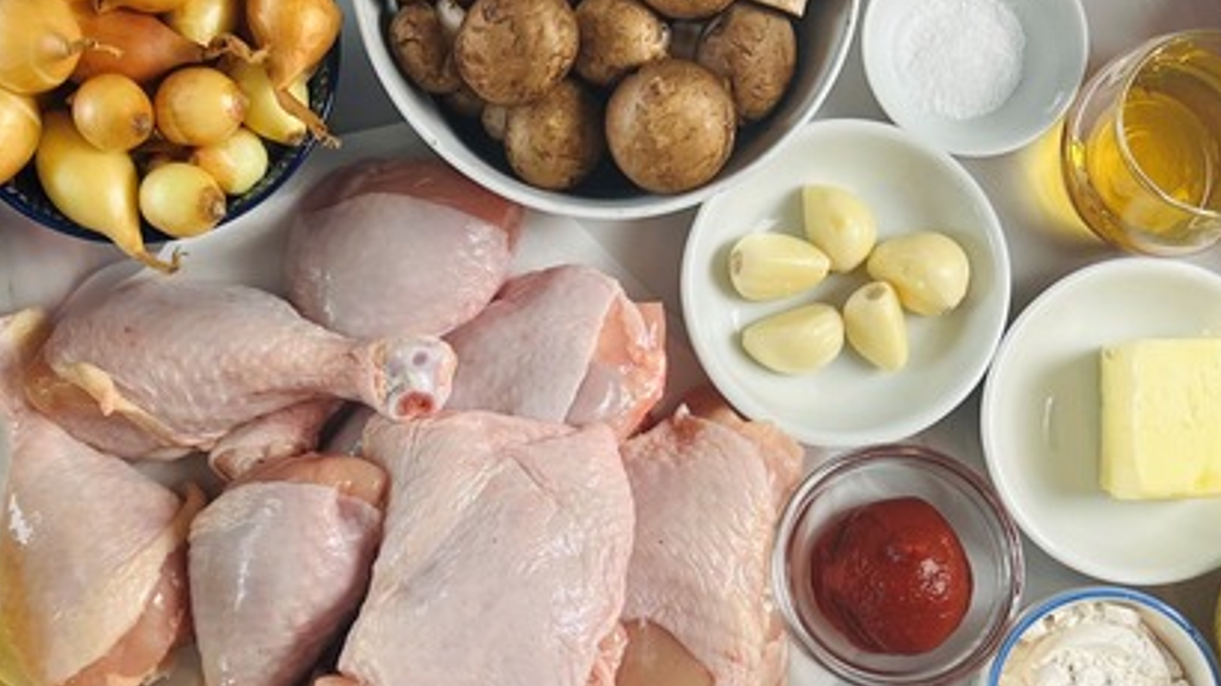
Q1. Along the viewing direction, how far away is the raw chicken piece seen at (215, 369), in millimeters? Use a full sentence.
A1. The camera sees the raw chicken piece seen at (215, 369) at a depth of 622 mm.

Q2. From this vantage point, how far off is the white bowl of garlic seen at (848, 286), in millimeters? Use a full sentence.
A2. Looking through the camera, the white bowl of garlic seen at (848, 286) is about 669 mm away.

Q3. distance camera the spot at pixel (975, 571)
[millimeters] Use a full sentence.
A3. Seen from the camera, the spot at pixel (975, 571) lies at a depth of 674 mm.

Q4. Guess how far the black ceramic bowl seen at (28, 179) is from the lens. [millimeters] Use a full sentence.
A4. The black ceramic bowl seen at (28, 179) sits 587 mm from the camera.

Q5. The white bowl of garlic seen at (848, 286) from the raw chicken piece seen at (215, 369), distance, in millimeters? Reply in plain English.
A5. Straight-line distance, the white bowl of garlic seen at (848, 286) to the raw chicken piece seen at (215, 369): 198 mm.

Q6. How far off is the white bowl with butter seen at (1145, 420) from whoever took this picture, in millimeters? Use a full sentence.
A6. From the lens, the white bowl with butter seen at (1145, 420) is about 648 mm away.

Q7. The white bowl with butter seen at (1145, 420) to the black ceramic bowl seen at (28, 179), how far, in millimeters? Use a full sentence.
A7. From the white bowl with butter seen at (1145, 420) to the black ceramic bowl seen at (28, 179) it is 336 mm.

